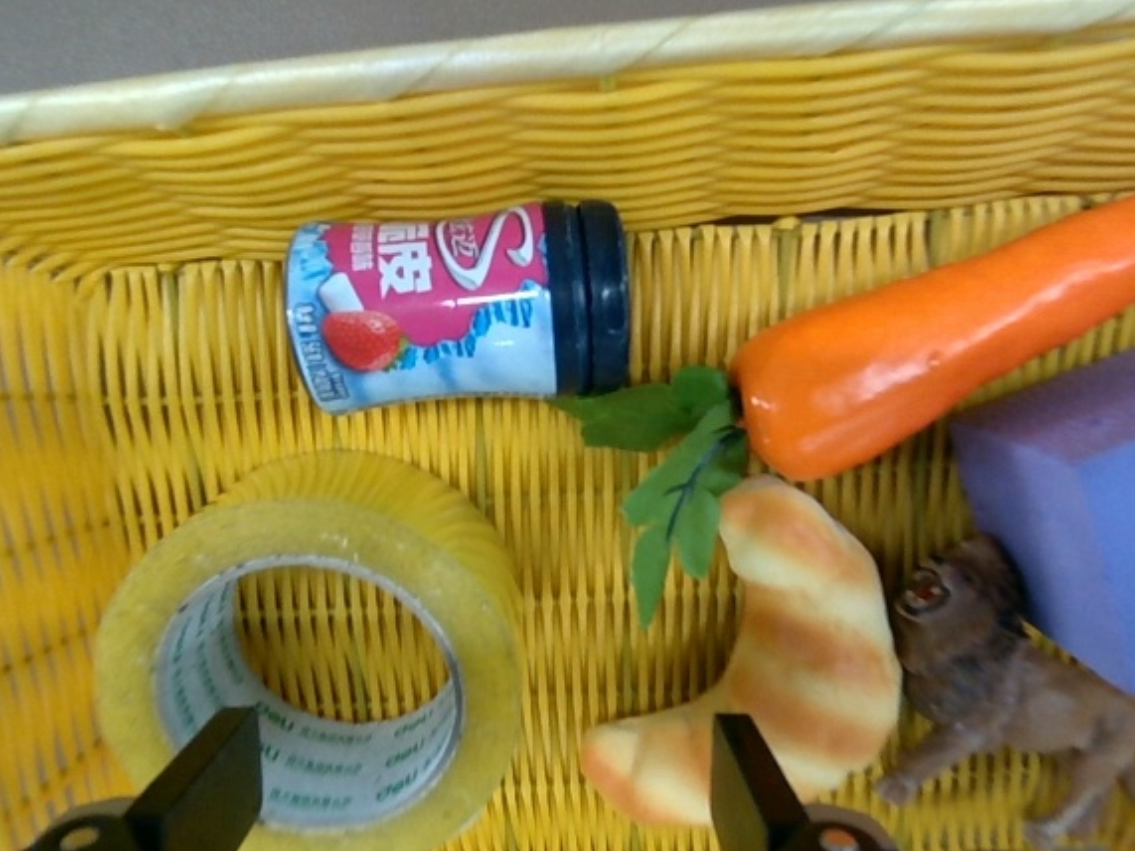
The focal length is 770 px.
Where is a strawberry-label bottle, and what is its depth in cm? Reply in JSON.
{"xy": [450, 299], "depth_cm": 17.6}
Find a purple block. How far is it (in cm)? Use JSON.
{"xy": [1086, 508], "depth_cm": 17.4}
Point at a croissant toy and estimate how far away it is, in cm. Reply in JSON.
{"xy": [798, 667], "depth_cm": 21.7}
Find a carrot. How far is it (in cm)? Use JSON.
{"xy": [937, 339], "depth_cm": 19.0}
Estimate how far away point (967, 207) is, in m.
0.21
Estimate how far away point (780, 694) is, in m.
0.22
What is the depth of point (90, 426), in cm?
23.1
